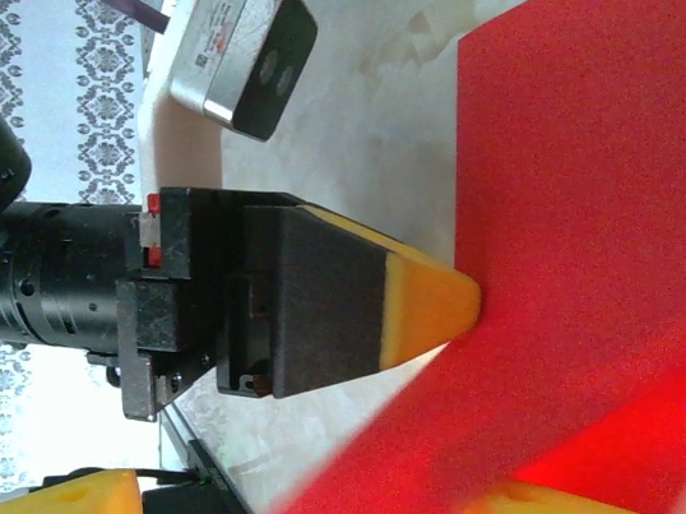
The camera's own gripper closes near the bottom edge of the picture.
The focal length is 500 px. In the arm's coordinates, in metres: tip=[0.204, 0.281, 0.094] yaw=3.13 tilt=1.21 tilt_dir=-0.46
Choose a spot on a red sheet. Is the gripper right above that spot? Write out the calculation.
Red sheet: at (580, 105)
Spot straight below the gripper: (595, 439)
Offset right in the image ≈ -0.006 m
Offset up in the image ≈ 0.086 m
Image right, in the arm's axes = (cos(yaw), sin(yaw)) = (cos(3.13), sin(3.13)) = (-1.000, 0.012)
Image up, in the arm's axes = (-sin(yaw), cos(yaw)) = (-0.012, -1.000)
Move = offset right * image right + offset up * image up = -0.006 * (-1.000, 0.012) + 0.086 * (-0.012, -1.000) = (0.005, -0.086) m
Target = tip + move = (0.204, 0.281) + (0.005, -0.086) = (0.209, 0.195) m
Distance to move = sqrt(0.005^2 + (-0.086)^2) = 0.086 m
Lined up (within 0.02 m)? 0.086 >= 0.02, so no
